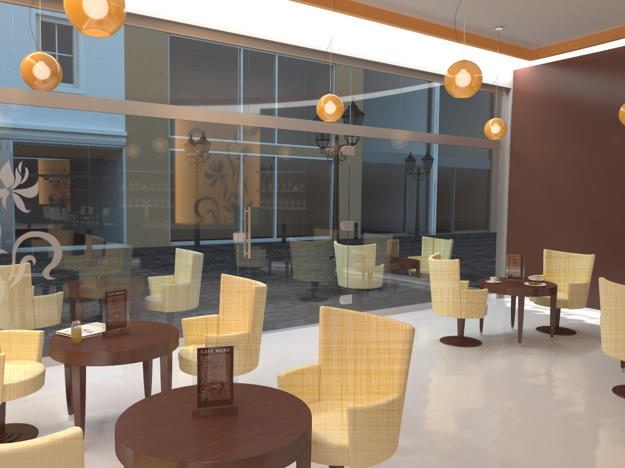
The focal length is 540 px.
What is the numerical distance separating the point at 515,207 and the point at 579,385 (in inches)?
177

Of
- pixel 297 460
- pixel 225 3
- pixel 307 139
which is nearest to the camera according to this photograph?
pixel 297 460

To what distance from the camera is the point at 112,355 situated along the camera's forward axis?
346cm

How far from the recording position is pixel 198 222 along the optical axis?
19.8ft

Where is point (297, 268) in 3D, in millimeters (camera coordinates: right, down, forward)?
(-189, 436, 6836)

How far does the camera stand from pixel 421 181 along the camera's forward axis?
7.97 metres

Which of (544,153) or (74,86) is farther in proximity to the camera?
(544,153)

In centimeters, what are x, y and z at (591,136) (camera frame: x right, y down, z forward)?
(404, -142, 784)

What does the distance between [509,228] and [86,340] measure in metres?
7.23

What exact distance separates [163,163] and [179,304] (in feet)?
5.12

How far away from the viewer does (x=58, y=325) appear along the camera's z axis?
5297 millimetres

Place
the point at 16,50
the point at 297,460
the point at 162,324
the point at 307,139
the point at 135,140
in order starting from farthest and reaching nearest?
the point at 307,139 > the point at 135,140 > the point at 16,50 > the point at 162,324 > the point at 297,460

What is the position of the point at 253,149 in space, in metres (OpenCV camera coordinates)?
(-0.69, -1.00, 6.38)

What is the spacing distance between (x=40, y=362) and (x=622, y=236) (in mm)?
7263

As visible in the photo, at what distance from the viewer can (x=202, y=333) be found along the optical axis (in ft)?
14.8

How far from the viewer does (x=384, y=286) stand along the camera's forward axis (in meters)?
7.69

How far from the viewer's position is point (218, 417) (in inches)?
96.2

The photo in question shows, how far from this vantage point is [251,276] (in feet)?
21.2

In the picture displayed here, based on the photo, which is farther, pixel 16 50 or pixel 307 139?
pixel 307 139

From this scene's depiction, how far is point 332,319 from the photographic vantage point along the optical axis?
10.8ft

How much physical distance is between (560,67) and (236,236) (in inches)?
221

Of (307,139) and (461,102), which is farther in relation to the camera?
(461,102)

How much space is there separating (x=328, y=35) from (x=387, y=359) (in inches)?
193
